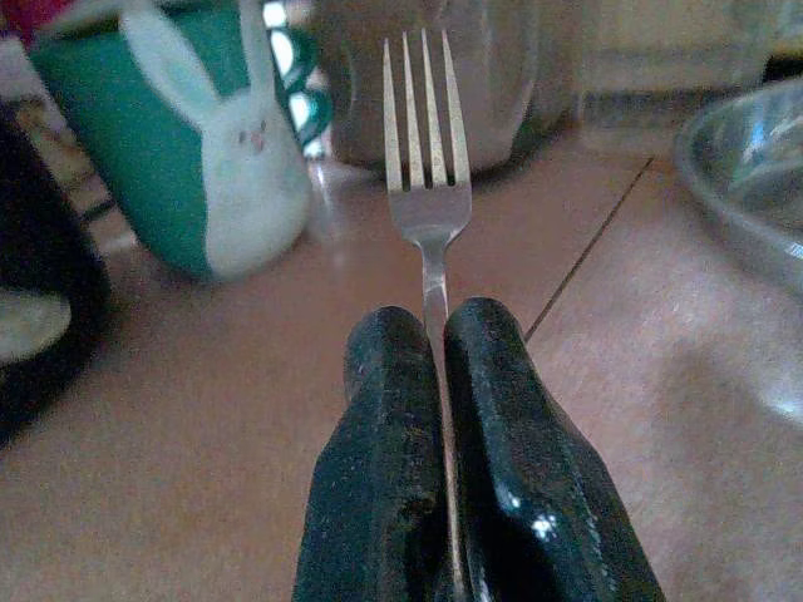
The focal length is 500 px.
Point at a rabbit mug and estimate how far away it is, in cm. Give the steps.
Pixel: (202, 162)
Edges: (91, 158), (278, 106)
Size in the image = √((278 − 91)² + (158 − 106)²) = 194 px
Physical size ≈ 6.8 cm
Distance from the camera = focal length × physical size ÷ size in the image = 500 × 6.8 ÷ 194 = 17.5 cm
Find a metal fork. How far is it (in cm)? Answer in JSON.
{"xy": [432, 217], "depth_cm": 12.9}
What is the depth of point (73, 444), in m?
0.159
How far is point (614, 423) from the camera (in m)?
0.130
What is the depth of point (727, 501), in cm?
11.0
